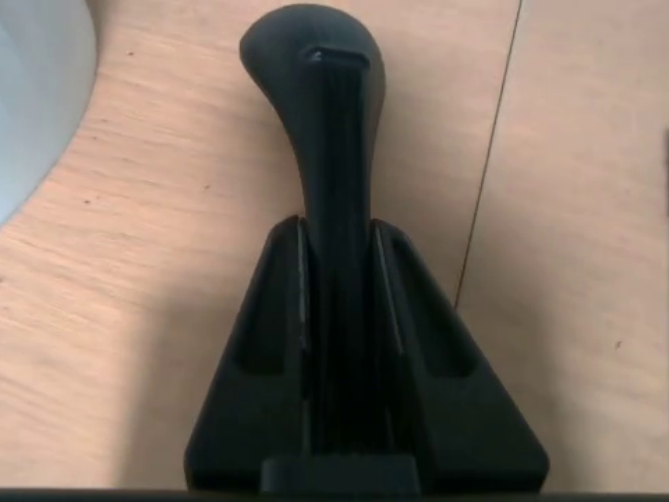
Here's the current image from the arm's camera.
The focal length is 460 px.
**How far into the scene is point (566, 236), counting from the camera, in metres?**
It's about 0.171 m away.

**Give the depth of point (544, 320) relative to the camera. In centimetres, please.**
Close to 15.6 cm.

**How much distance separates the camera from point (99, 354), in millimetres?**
About 137 mm.

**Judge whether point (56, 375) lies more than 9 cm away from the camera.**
Yes.

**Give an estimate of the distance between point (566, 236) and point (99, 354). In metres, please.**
It's about 0.166 m.

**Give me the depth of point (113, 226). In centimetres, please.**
That's 15.4 cm.

